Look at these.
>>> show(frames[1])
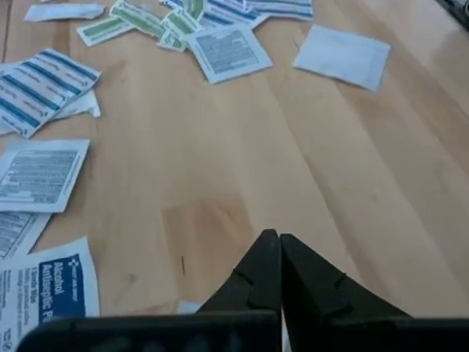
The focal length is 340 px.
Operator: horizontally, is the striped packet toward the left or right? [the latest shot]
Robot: Left.
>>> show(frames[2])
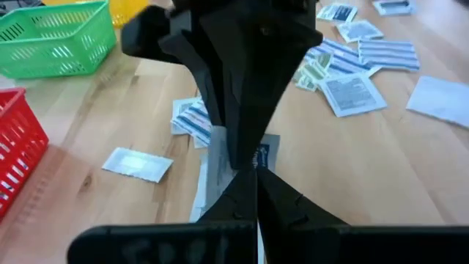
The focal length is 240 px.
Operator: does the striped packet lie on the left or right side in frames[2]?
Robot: Right.
